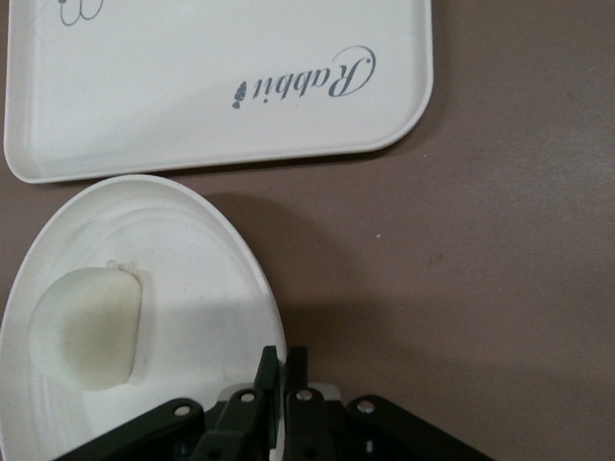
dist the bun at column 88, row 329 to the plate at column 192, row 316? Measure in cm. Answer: 5.0 centimeters.
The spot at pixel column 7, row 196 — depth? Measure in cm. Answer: 28.7 centimeters.
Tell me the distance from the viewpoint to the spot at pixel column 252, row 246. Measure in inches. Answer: 8.4 inches.
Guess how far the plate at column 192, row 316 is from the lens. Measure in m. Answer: 0.203 meters.
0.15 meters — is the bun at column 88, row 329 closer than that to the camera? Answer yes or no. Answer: No.
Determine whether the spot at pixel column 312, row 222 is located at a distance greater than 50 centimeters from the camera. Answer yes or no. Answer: No.
